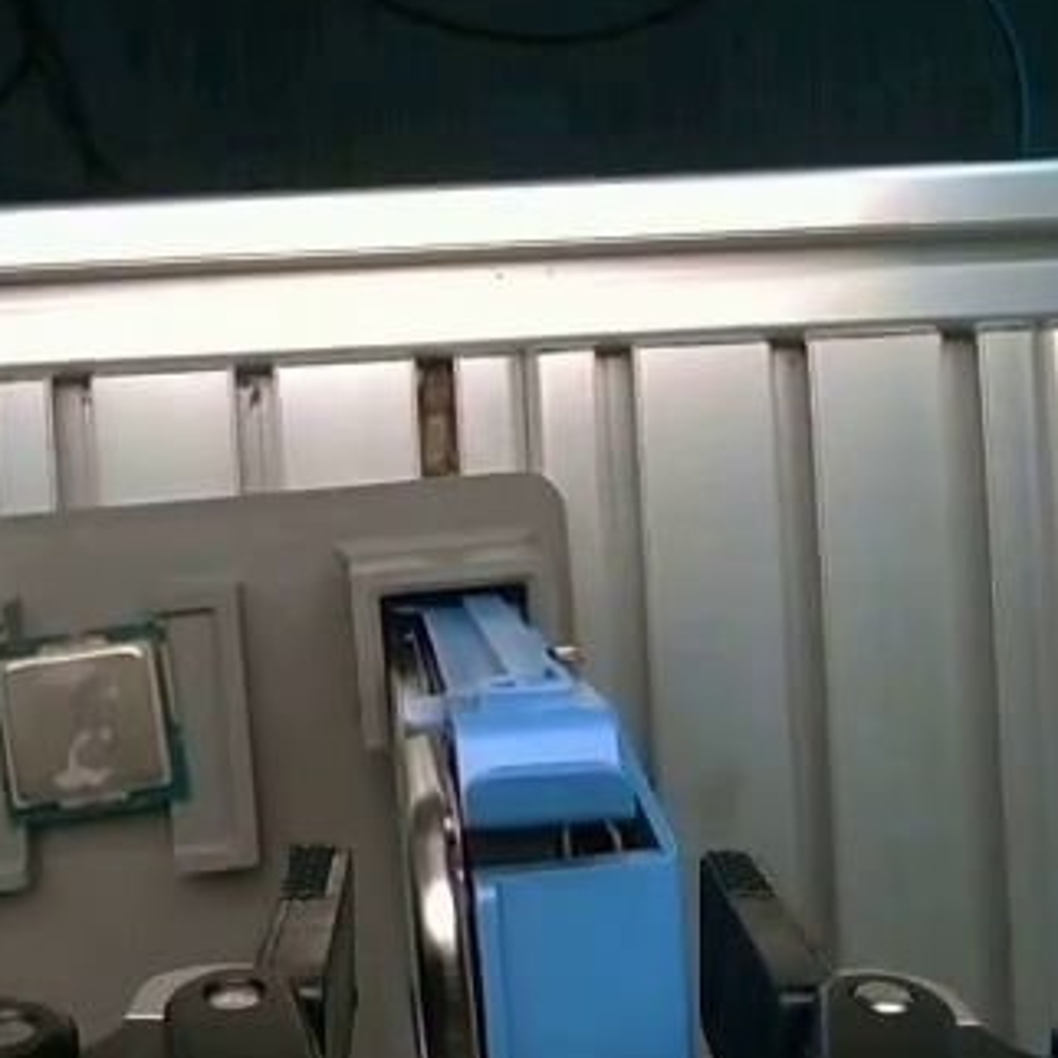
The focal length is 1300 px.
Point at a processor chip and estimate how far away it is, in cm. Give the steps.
Position in the image: (90, 734)
Endpoints: (76, 638), (99, 814)
Apparent size = sqrt((99 - 76)**2 + (814 - 638)**2) = 177 px
True size ~ 3.6 cm
Distance from the camera = focal length * true size / apparent size = 1300 * 3.6 / 177 = 26.4 cm
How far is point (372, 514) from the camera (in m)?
0.28
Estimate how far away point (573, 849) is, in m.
0.13
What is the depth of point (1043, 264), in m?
0.29
